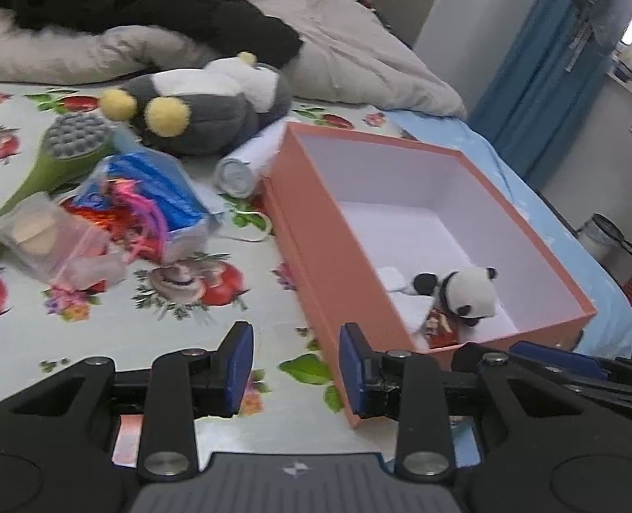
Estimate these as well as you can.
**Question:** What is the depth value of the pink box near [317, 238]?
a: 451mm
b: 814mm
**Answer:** a

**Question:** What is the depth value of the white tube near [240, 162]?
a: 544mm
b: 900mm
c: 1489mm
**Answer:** a

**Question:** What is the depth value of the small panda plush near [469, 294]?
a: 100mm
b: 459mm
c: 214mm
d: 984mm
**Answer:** b

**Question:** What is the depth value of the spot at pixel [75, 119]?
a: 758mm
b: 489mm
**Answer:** b

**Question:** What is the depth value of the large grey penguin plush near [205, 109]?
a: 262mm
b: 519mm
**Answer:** b

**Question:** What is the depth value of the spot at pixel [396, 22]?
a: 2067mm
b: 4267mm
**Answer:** a

